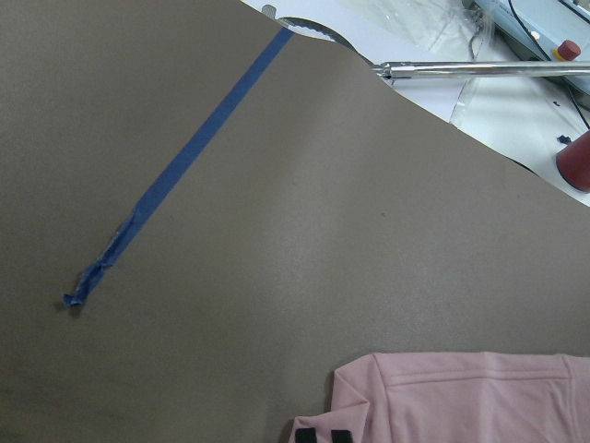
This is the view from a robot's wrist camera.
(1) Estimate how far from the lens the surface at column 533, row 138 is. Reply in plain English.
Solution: 0.551 metres or so.
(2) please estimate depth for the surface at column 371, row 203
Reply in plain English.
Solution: Around 0.277 metres.
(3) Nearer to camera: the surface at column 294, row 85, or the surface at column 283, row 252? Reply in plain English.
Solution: That's the surface at column 283, row 252.
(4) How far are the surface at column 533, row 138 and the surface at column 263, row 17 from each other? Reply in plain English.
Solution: Approximately 0.400 metres.
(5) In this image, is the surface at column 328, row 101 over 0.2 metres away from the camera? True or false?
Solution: True.
